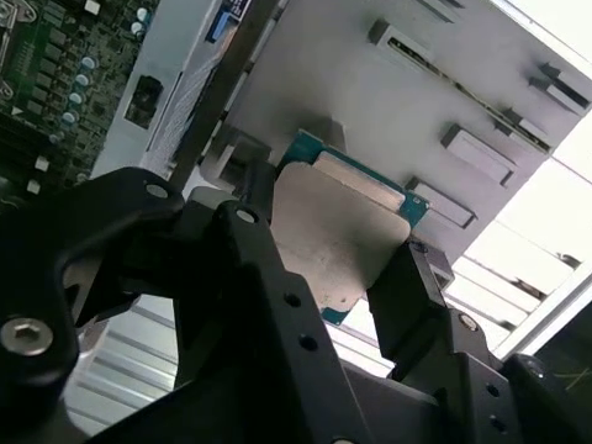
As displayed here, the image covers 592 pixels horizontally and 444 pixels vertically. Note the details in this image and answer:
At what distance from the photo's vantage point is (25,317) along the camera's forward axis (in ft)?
0.206

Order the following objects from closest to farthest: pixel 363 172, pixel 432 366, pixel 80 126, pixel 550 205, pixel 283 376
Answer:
pixel 283 376 → pixel 432 366 → pixel 363 172 → pixel 80 126 → pixel 550 205

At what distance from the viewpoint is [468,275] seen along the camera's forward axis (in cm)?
41.3

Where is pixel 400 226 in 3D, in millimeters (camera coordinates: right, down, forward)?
(30, 1, 142)

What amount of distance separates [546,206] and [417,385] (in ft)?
1.082

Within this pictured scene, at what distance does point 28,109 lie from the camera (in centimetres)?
33.9

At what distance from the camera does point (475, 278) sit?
1.360ft

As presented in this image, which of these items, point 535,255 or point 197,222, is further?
point 535,255

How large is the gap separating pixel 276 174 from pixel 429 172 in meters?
0.251

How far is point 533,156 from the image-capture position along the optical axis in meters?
0.357

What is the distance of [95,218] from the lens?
88mm

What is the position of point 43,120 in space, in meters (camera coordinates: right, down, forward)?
(-0.177, -0.071, 0.346)

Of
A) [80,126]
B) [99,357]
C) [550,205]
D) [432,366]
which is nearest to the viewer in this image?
[432,366]

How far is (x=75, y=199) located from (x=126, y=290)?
2.3 centimetres

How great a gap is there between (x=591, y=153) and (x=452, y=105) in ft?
0.390

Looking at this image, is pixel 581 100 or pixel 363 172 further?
pixel 581 100

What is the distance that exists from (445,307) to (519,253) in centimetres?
31.8

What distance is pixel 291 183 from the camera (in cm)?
13.6

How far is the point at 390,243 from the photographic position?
0.144 meters

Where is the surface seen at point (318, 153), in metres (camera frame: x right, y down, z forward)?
(0.006, -0.019, 0.135)

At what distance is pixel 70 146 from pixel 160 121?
19.5 cm

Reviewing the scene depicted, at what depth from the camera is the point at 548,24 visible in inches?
12.80

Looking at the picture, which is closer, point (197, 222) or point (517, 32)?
point (197, 222)
